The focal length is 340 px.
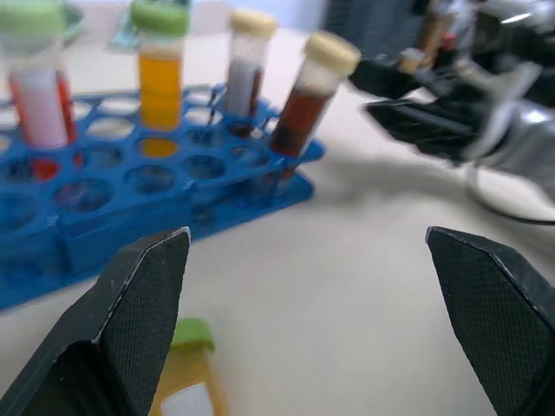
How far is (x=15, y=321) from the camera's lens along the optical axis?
16.3 centimetres

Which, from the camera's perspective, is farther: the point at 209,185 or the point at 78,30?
the point at 78,30

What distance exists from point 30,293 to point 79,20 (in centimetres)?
43.5

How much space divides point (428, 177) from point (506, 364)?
0.317m

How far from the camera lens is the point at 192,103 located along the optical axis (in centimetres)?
28.6

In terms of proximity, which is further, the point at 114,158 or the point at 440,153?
the point at 440,153

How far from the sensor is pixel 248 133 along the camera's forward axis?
10.87 inches

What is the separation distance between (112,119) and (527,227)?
0.374 meters

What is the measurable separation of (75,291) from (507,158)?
0.337m

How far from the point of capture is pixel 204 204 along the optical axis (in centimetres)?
24.5

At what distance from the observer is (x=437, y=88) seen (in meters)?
0.285

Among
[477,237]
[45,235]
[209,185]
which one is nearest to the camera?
[477,237]

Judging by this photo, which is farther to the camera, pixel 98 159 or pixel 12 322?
pixel 98 159

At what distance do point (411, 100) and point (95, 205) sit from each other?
0.223 meters

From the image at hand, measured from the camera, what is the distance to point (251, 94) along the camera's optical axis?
0.271 m

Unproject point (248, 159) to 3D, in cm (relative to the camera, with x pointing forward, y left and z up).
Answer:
(24.3, 2.3, 3.6)

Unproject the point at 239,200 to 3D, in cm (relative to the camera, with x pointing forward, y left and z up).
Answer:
(26.1, 3.1, 0.7)

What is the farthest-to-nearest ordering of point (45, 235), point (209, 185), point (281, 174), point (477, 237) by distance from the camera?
1. point (281, 174)
2. point (209, 185)
3. point (45, 235)
4. point (477, 237)

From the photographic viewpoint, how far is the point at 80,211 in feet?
0.591

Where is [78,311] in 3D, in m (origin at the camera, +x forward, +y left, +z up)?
(0.060, 0.036, -0.018)

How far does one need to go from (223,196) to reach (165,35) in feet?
0.370

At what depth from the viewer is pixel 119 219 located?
0.605 feet

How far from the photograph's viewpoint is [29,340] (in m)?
0.158
